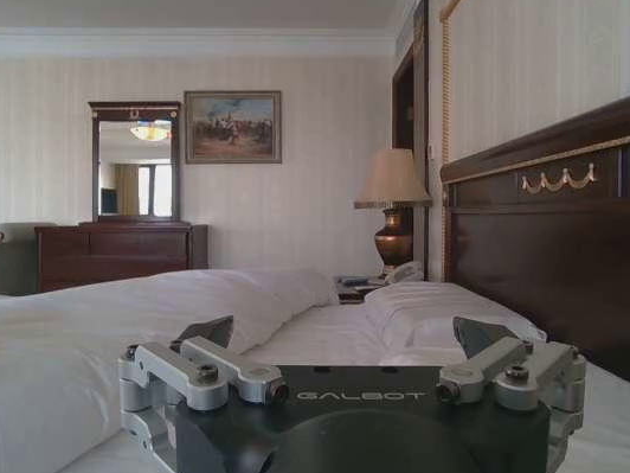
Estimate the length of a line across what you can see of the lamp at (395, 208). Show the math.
Actual span ≈ 55.6 cm
Edge pixels: (373, 155), (411, 247)
Apparent span = √((411 − 373)² + (247 − 155)²) = 100 px
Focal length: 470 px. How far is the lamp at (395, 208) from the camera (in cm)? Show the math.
Depth = focal length × actual span ÷ apparent span = 470 × 55.6 ÷ 100 = 261.3 cm
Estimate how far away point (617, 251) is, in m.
0.944
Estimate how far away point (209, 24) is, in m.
3.679
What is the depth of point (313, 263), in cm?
387.8
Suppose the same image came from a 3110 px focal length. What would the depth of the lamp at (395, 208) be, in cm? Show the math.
Depth = focal length × actual span ÷ apparent span = 3110 × 55.6 ÷ 100 = 1729.2 cm
